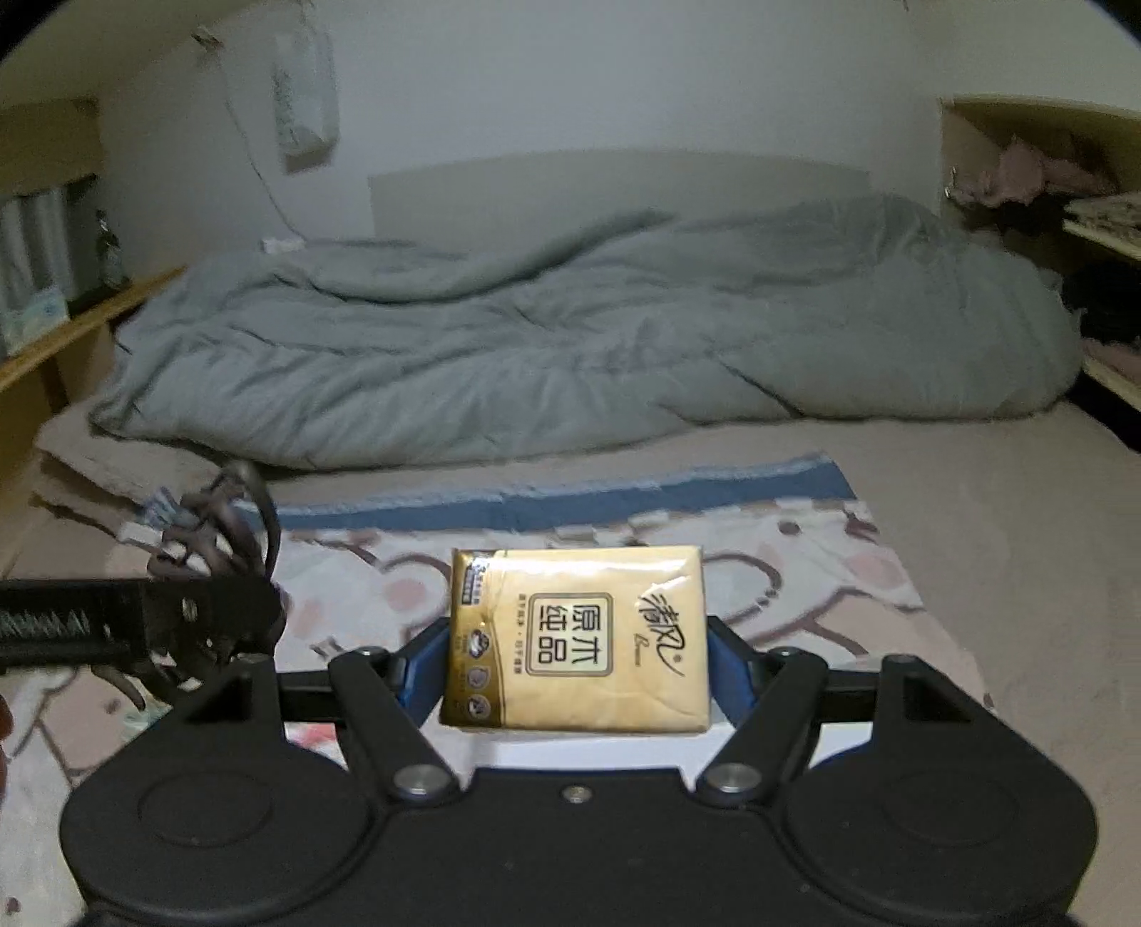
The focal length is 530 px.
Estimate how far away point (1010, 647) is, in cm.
37.5
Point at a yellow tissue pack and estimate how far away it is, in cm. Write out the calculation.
Location: (560, 639)
Opposite edges: (451, 639), (705, 639)
Size in the image = 705 - 451 = 254 px
Physical size: about 6.2 cm
Depth = focal length * physical size / size in the image = 530 * 6.2 / 254 = 12.9 cm
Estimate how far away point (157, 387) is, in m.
0.602
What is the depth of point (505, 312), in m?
0.886
